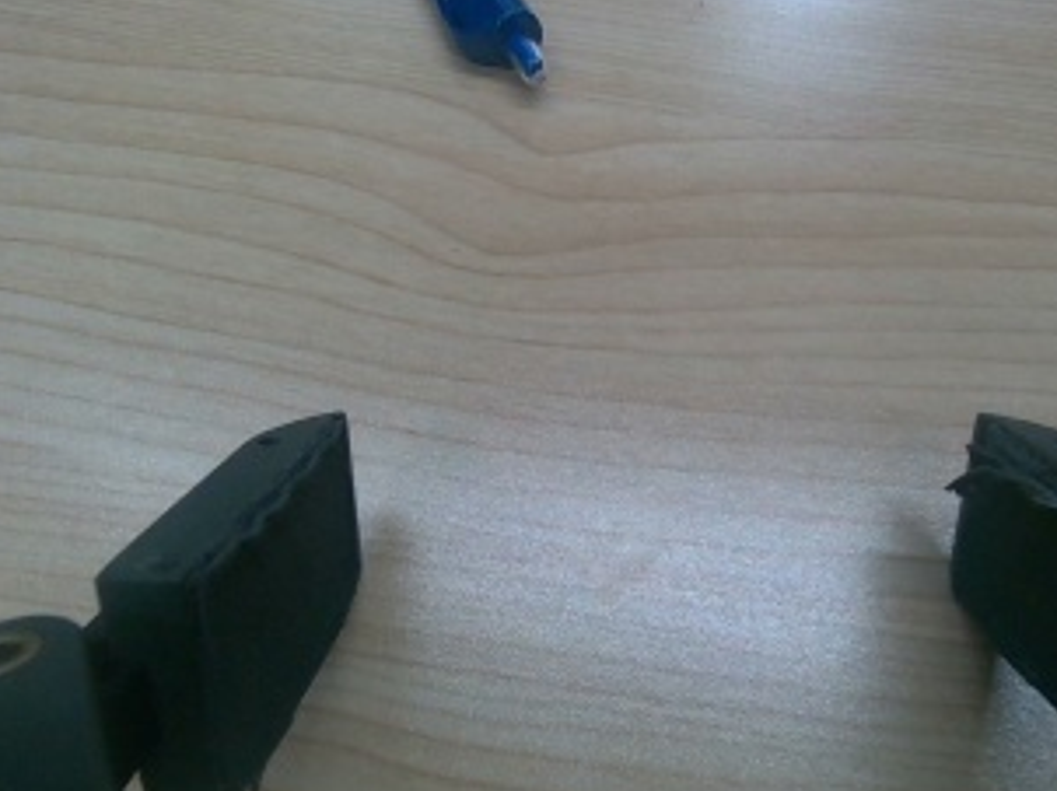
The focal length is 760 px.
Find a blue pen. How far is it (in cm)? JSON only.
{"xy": [495, 29], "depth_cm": 14.7}
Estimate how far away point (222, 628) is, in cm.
6.3
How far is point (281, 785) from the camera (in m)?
0.09
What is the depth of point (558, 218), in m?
0.13
